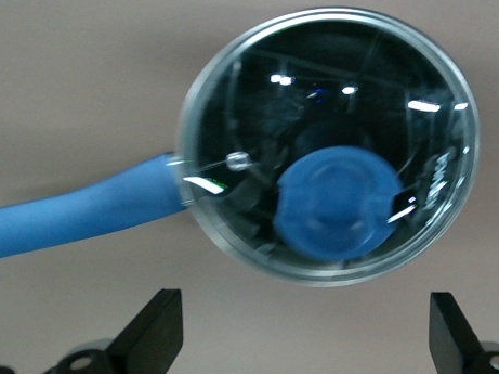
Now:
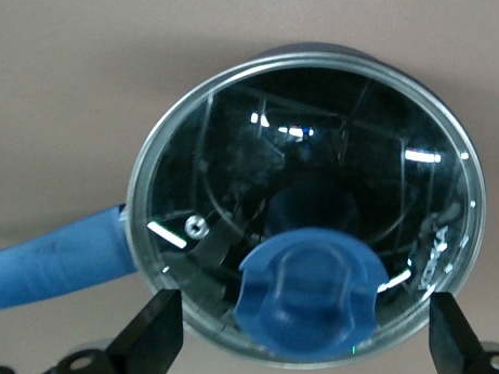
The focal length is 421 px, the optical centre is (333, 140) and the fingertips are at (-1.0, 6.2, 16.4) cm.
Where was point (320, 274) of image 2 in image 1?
[344, 189]
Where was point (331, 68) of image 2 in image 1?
[346, 21]
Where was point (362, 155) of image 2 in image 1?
[370, 107]
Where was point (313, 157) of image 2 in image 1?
[328, 109]
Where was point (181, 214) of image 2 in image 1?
[215, 164]
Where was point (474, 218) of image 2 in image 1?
[469, 161]
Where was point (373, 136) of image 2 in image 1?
[380, 88]
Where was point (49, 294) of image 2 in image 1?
[113, 227]
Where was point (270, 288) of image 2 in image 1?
[305, 201]
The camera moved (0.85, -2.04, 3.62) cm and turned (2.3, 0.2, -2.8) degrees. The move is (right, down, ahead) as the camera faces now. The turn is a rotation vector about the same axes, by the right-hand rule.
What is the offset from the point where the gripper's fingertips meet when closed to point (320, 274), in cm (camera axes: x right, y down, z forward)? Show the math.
Same point in image 1: (344, 189)
Lens distortion: small
Corrected for the turn = (344, 189) rotated by (-2.3, -0.2, 2.8) degrees = (340, 207)
Parallax in y = 207 − 274 = -67 px
Pixels from centre = 207 − 140 = 67 px
Depth = (focal length × move down − pixels from centre × move ahead) / parallax = (421 × (-2.04) − 67 × 3.62) / (-67) = (-858.84 − 242.54) / (-67) = -1101.38 / (-67) = 16.4 cm
Right of the camera = (x − centre x) × depth / focal length = (320 − 333) × 16.4 / 421 = -0.5 cm
Down from the camera = (y − centre y) × depth / focal length = (274 − 140) × 16.4 / 421 = 5.2 cm
From the fingertips = (right, down, depth) − fingertips = (-0.5, 5.2, 16.4) − (-1.0, 6.2, 16.4) = (0.5, -1.0, 0.0) cm
Between the fingers? yes
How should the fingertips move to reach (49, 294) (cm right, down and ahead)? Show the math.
Same point in image 1: (113, 227)
Lens distortion: small
Corrected for the turn = (113, 227) rotated by (-2.3, -0.2, 2.8) degrees = (105, 234)
Parallax in y = 234 − 294 = -60 px
Pixels from centre = 234 − 140 = 94 px
Depth = (focal length × move down − pixels from centre × move ahead) / parallax = (421 × (-2.04) − 94 × 3.62) / (-60) = (-858.84 − 340.28) / (-60) = -1199.12 / (-60) = 20.0 cm
Right of the camera ≈ -13.7 cm
Down from the camera ≈ 7.4 cm
From the fingertips = (right, down, depth) − fingertips = (-13.7, 7.4, 20.0) − (-1.0, 6.2, 16.4) = (-12.7, 1.2, 3.6) cm
Between the fingers? no
